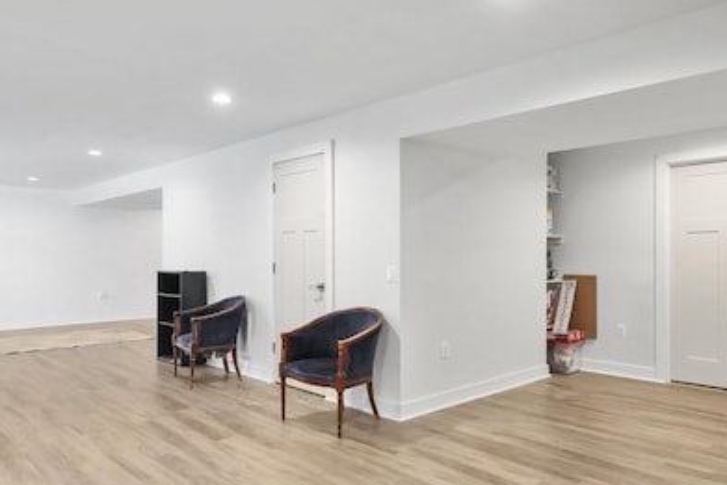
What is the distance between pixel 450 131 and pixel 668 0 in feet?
5.18

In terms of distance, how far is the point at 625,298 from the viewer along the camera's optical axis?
5.66 metres

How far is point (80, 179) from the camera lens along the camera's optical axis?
875 cm

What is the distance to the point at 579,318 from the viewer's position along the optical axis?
5.99 metres

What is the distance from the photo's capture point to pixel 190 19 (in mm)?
2875

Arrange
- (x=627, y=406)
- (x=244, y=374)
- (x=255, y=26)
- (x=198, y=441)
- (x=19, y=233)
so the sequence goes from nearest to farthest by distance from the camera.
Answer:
1. (x=255, y=26)
2. (x=198, y=441)
3. (x=627, y=406)
4. (x=244, y=374)
5. (x=19, y=233)

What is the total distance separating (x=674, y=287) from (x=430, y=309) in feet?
8.62

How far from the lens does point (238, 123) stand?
16.6ft

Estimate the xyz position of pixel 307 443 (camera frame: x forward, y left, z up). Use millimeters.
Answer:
(3694, 382, -1371)

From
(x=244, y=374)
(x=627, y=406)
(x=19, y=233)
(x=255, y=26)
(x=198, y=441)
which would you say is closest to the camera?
(x=255, y=26)

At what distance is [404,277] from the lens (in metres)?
4.24

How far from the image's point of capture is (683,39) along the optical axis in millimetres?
2816

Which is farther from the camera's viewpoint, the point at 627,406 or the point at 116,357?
the point at 116,357

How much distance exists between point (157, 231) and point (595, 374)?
8879 millimetres

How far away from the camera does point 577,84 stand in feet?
10.5

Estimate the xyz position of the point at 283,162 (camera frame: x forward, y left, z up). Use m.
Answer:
(5.35, 0.78, 0.77)

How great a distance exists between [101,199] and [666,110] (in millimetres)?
8401

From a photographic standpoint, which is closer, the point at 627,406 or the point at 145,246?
the point at 627,406

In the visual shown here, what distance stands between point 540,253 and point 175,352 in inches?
154

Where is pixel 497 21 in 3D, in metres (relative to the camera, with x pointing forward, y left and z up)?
(2.88, -0.69, 1.14)

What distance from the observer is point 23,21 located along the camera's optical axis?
2867 millimetres

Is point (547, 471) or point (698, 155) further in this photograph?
point (698, 155)

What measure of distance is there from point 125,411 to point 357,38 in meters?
3.44
